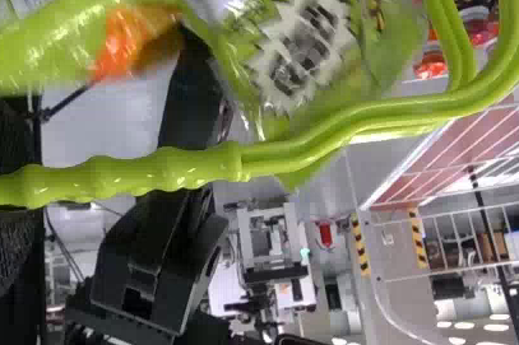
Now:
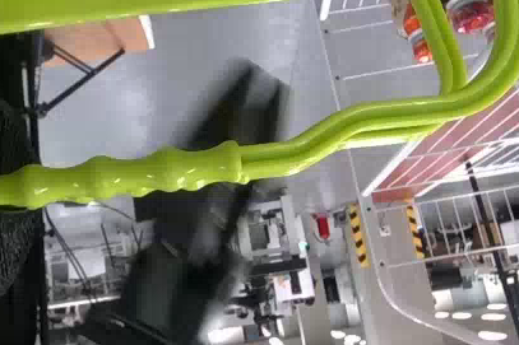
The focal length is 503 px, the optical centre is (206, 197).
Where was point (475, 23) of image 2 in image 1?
[474, 40]
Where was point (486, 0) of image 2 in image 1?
[486, 18]
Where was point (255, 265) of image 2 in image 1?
[257, 271]
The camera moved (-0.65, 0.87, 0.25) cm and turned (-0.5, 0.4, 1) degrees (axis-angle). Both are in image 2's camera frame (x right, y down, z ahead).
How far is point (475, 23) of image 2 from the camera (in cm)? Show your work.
Match in image 1: (474, 40)
Lens distortion: small
With the camera's turn undone = (474, 40) rotated by (0.5, -0.4, -1) degrees = (467, 31)
Parallax in x = 467 - 475 = -8 px, too small to triangulate
Depth ~ 54.5 cm
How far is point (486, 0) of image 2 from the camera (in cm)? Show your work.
Match in image 1: (486, 18)
Lens distortion: small
With the camera's turn undone = (486, 18) rotated by (0.5, -0.4, -1) degrees = (479, 9)
Parallax in y = 9 - 0 = 9 px, too small to triangulate
Depth ~ 53.8 cm
